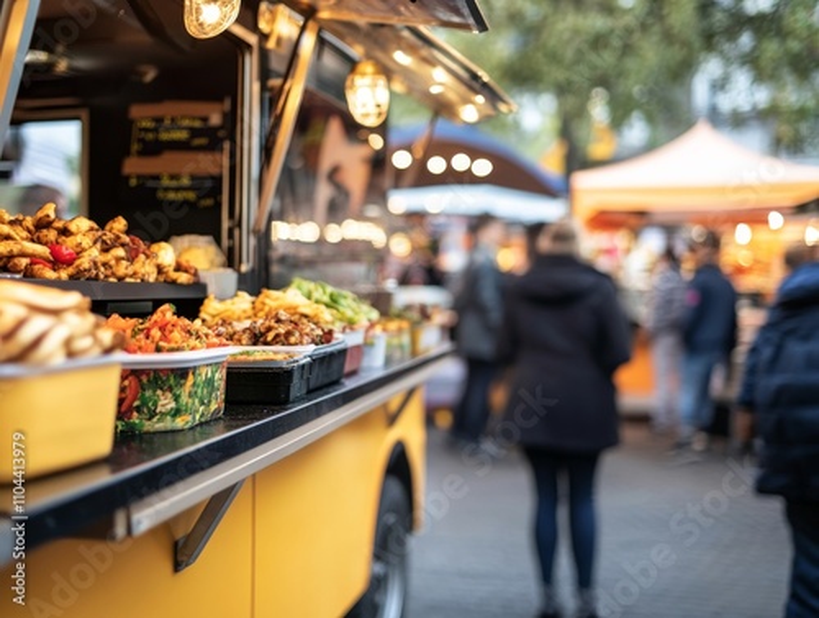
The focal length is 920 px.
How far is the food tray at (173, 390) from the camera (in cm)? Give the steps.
Opposite edges: (119, 390), (225, 390)
Actual span ≈ 24.0 cm
Span in the image = 225 - 119 = 106 px
Distance = focal length * actual span / span in the image = 920 * 24.0 / 106 = 208.3 cm
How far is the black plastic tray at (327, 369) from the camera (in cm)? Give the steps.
Opposite edges: (343, 340), (308, 392)
Actual span ≈ 21.2 cm
Span in the image = sqrt((343 - 308)^2 + (392 - 340)^2) = 63 px
Distance = focal length * actual span / span in the image = 920 * 21.2 / 63 = 309.6 cm
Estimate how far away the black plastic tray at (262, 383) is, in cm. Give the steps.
Opposite edges: (225, 385), (308, 379)
Actual span ≈ 23.2 cm
Span in the image = sqrt((308 - 225)^2 + (385 - 379)^2) = 83 px
Distance = focal length * actual span / span in the image = 920 * 23.2 / 83 = 257.2 cm
